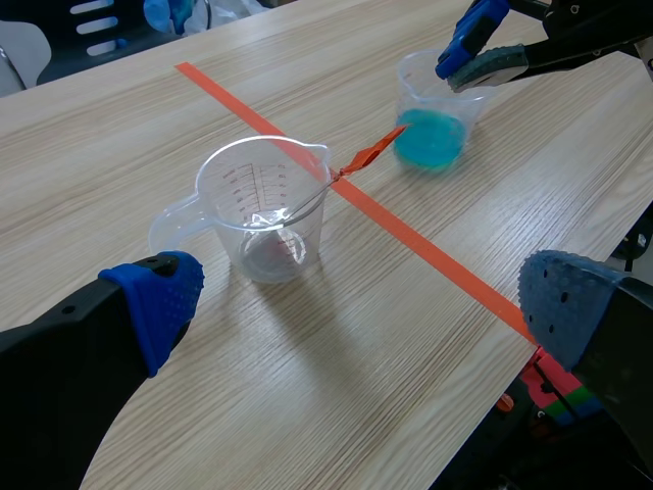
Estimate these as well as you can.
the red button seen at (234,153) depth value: Red button not found.
less depth (the surface at (7,373) vs the blue-liquid cup seen at (433,138)): The surface at (7,373).
